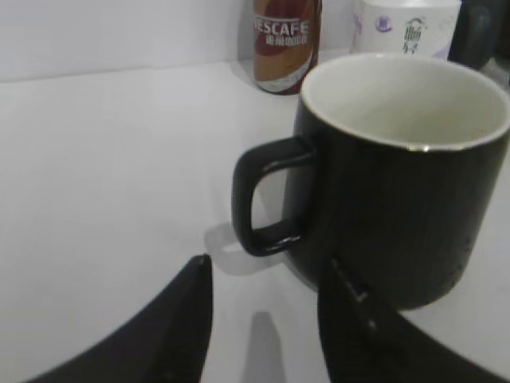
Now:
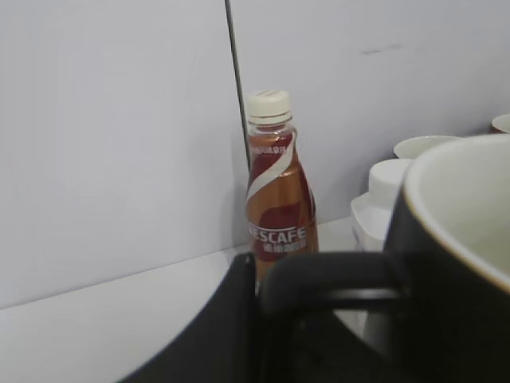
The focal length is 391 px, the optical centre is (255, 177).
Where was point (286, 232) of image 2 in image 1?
[289, 24]
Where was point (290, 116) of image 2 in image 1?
out of view
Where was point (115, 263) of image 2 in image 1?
[122, 56]
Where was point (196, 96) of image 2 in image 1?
out of view
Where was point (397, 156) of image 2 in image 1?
out of view
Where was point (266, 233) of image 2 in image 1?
[270, 23]
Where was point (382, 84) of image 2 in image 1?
out of view
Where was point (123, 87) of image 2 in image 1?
out of view
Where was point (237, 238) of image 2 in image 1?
[241, 53]
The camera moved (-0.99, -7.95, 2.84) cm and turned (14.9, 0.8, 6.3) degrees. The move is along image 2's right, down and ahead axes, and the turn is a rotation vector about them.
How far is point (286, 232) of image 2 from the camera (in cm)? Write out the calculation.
Match in image 1: (289, 24)
Lens distortion: small
With the camera's turn undone = (289, 24) rotated by (-14.9, -0.8, -6.3) degrees = (271, 130)
Shift in y = 130 - 232 = -102 px
Pixels from centre = 130 - 177 = -47 px
Depth = (focal length * move down - pixels from centre * move ahead) / shift = (391 * (-7.95) - (-47) * 2.84) / (-102) = (-3108.45 - (-133.48)) / (-102) = -2974.97 / (-102) = 29.2 cm
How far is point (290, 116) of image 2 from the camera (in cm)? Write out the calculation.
Match in image 1: out of view, so can't triangulate
Estimated depth ~ 28.4 cm
